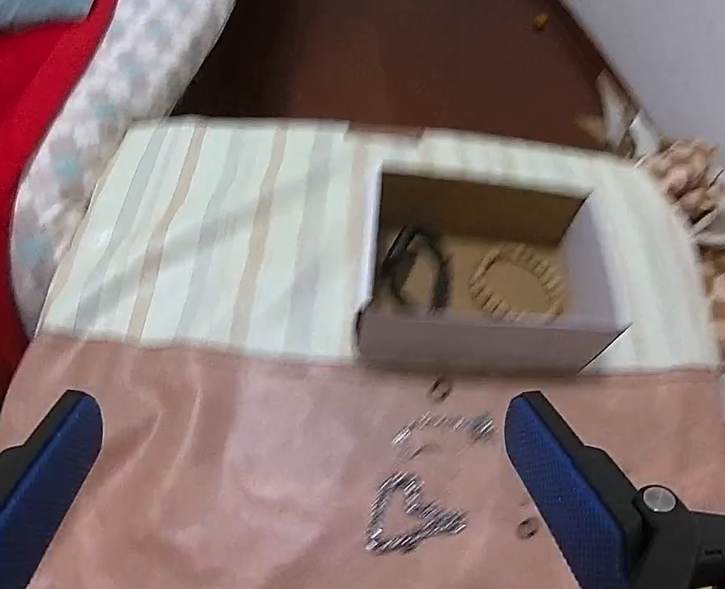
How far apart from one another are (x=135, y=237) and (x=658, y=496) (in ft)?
1.288

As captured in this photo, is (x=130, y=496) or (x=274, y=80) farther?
(x=274, y=80)

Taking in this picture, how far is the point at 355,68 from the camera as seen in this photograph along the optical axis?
1245 mm

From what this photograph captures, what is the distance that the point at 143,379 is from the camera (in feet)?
1.027

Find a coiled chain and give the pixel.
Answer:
[409, 516]

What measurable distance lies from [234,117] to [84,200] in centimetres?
78.6

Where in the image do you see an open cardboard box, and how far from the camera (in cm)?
(489,340), 30.5 cm

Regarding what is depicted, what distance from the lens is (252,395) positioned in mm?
318

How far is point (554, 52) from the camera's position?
140.6 centimetres

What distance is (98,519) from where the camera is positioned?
258 millimetres

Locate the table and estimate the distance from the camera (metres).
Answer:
(217, 220), 0.388 metres

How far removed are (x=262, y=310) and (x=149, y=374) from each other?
9.5 cm

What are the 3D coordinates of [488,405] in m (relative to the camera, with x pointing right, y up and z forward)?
(0.089, -0.078, 0.330)

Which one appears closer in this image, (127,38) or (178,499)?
(178,499)

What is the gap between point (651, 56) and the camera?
105.7cm

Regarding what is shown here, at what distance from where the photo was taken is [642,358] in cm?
35.6

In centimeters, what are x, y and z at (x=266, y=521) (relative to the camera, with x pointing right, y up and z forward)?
(-5.6, -14.2, 27.7)

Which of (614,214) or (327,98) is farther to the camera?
(327,98)

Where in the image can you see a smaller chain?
(449,428)

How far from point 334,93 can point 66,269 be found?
0.978 meters

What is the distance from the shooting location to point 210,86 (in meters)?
1.160
